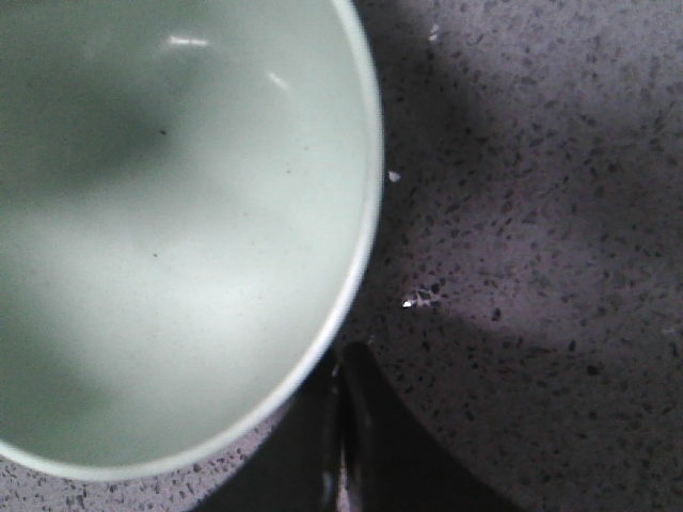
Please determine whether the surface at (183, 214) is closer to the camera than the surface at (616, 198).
no

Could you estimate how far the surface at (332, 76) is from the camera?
~120 mm

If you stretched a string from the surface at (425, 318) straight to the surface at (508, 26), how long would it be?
~82 mm

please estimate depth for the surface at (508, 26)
~142 mm

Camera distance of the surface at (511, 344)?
~141 mm

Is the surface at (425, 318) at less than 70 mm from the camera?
no

